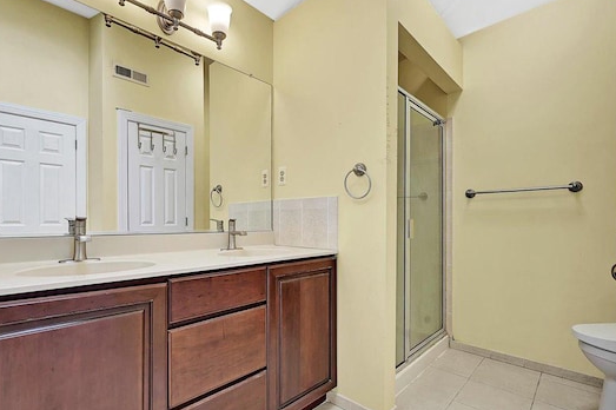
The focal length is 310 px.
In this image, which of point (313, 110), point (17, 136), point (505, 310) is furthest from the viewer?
point (505, 310)

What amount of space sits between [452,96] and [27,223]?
287cm

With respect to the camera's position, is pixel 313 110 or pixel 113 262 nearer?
pixel 113 262

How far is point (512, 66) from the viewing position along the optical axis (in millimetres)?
2381

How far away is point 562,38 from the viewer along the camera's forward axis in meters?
2.20

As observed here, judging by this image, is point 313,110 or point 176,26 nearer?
point 176,26

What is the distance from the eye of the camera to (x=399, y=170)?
6.36 feet

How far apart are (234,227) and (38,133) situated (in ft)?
3.45

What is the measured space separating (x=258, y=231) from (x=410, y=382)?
136 cm

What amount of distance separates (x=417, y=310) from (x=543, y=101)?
1.64 metres

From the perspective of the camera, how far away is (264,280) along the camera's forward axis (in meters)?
1.34

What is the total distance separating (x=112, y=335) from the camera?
88cm

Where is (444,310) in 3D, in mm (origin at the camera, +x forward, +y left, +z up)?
(2594, -1102, -869)

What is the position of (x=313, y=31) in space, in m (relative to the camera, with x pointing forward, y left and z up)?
(1.94, -0.02, 1.04)

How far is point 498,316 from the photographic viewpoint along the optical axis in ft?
7.74

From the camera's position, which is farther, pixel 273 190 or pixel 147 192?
pixel 273 190

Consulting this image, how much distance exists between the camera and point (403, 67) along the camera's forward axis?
2.62 meters

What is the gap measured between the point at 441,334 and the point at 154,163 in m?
2.43

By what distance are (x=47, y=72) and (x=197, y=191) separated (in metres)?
0.84

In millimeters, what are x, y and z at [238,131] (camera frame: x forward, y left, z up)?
(2054, 467, 480)

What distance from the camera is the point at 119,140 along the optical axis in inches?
57.8

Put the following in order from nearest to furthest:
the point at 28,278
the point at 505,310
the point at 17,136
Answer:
the point at 28,278
the point at 17,136
the point at 505,310

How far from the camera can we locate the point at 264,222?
6.85 ft
